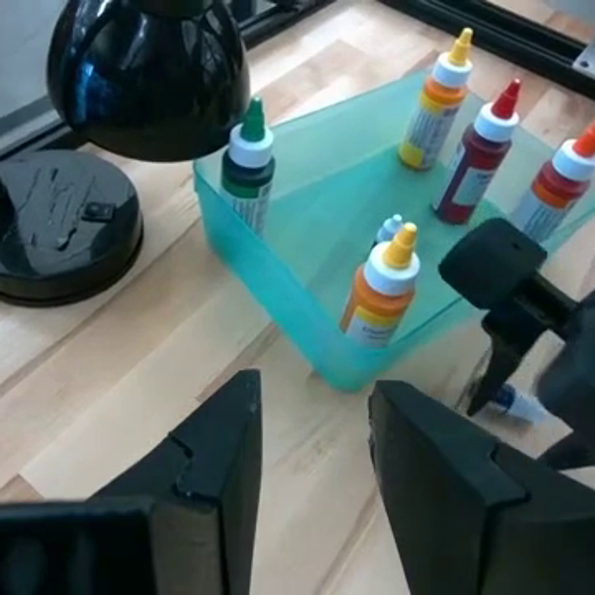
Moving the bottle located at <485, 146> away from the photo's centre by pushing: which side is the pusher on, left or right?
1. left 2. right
1. left
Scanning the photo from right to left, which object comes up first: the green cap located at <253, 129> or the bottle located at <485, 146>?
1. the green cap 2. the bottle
2. the bottle
